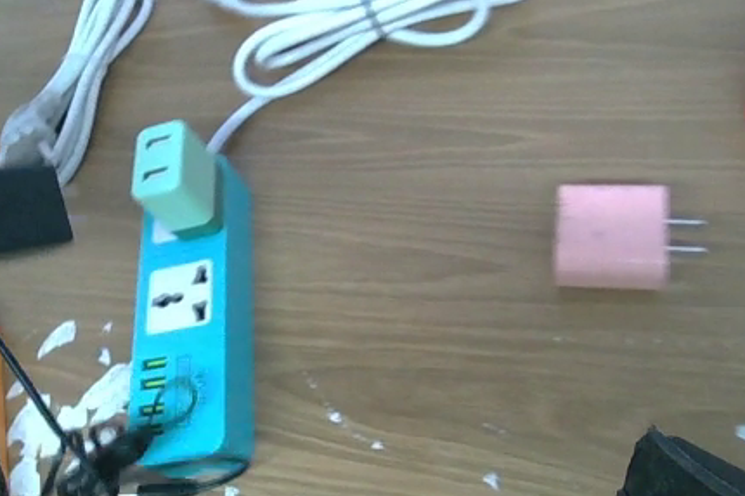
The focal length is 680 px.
How should the gripper move laterally to back off from the teal power strip: to the right or to the left?
A) right B) left
Answer: A)
Would a 38 centimetres advance of the gripper leave its fingertips short of the spot where they're even with the teal power strip?
A) Yes B) No
Answer: B)
